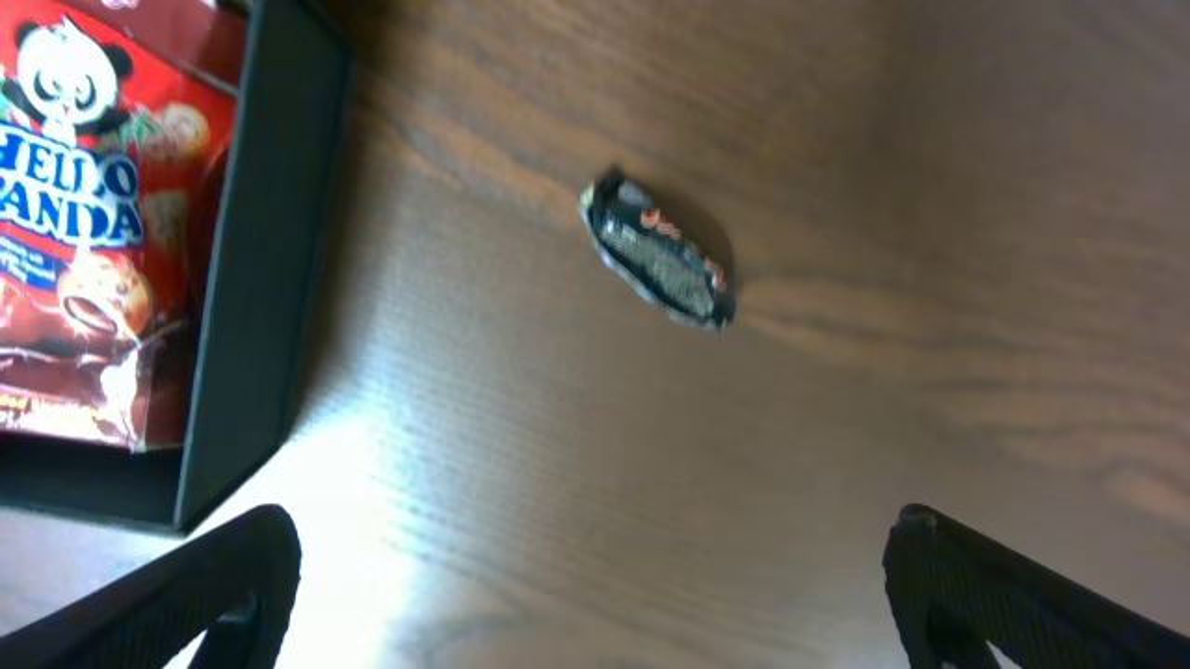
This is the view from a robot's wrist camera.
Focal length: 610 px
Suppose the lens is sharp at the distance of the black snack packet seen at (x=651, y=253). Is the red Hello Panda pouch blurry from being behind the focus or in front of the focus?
in front of the focus

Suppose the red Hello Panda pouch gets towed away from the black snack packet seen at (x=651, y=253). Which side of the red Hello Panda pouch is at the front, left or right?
left

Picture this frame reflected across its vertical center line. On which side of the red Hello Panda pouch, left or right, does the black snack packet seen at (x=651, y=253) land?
left

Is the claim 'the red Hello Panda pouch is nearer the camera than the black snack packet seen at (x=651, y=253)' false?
no

